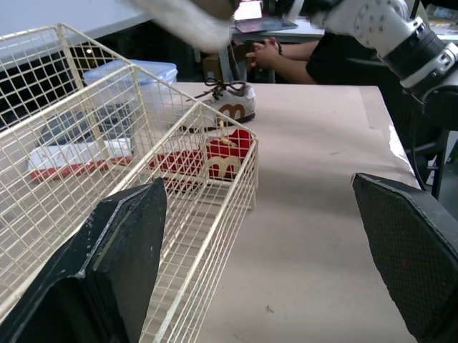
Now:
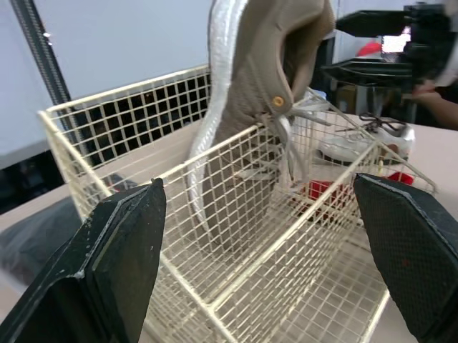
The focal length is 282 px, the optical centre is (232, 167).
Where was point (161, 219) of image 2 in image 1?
on the gripper
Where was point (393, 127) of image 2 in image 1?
[235, 88]
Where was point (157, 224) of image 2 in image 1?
on the gripper
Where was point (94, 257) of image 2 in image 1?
on the gripper
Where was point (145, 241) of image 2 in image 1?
on the gripper
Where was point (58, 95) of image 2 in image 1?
out of view
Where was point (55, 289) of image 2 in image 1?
on the gripper
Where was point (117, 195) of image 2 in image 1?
on the gripper
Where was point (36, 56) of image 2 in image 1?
out of view
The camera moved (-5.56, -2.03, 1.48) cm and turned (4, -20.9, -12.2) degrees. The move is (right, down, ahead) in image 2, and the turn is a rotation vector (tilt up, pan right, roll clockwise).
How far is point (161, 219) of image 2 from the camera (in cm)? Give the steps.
Match in image 1: it moves with the camera, so can't triangulate
Estimated depth ≈ 9.5 cm
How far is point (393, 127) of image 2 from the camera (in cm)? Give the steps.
Match in image 1: (235, 88)
Lens distortion: small
Corrected for the turn = (235, 88) rotated by (-4, 20.9, 12.2) degrees = (358, 117)
Disparity in x = 358 - 393 = -35 px
Pixels from centre = 358 - 232 = 126 px
Depth = (focal length · move right - pixels from centre · move ahead) / disparity = (282 · (-5.56) - 126 · 1.48) / (-35) = (-1567.92 - 186.48) / (-35) = -1754.4 / (-35) = 50.1 cm
